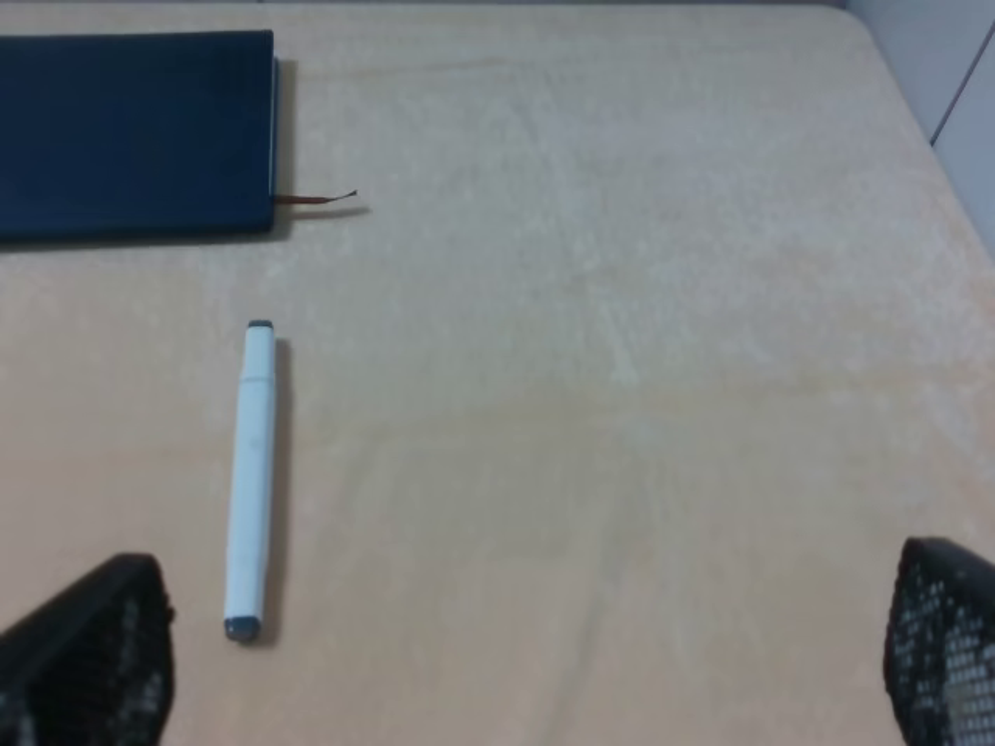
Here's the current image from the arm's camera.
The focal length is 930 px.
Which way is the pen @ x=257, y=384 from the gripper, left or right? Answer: Left.
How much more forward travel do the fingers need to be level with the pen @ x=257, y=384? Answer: Approximately 11.3 inches.
